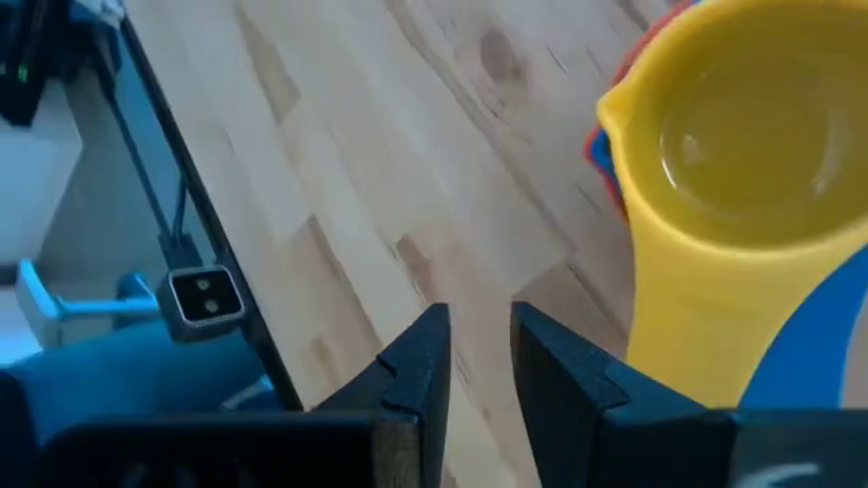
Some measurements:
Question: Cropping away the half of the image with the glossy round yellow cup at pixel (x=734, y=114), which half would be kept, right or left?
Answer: left

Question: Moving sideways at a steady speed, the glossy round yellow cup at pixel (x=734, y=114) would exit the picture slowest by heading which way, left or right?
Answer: left

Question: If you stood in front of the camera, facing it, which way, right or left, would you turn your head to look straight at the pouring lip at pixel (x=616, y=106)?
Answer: left

